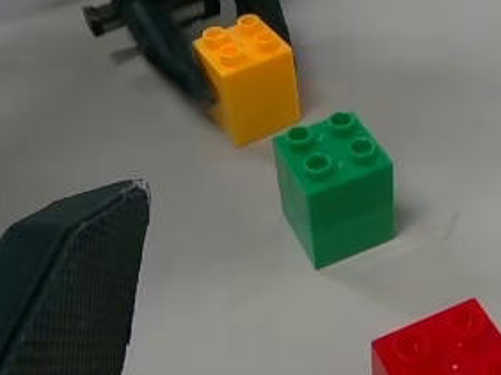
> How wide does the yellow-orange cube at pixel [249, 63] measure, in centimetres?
roughly 3.1 cm
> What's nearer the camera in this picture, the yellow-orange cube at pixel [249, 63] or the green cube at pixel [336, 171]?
the green cube
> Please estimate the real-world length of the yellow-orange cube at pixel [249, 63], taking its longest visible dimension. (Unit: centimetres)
roughly 4.7 cm
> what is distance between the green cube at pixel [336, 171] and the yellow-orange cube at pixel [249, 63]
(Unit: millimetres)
roughly 68 mm
